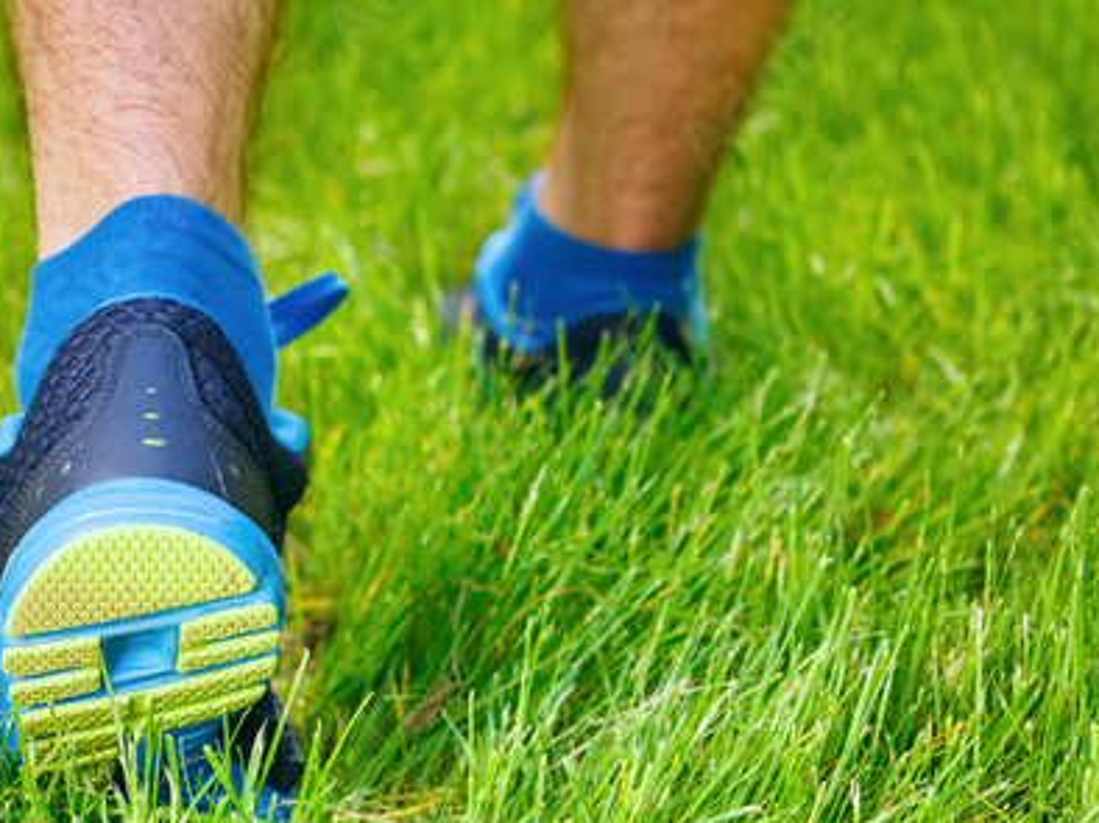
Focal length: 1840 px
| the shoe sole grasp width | 98 mm |
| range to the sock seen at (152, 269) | 607 mm |
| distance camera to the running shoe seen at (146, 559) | 544 mm |
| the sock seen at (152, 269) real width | 84 mm |
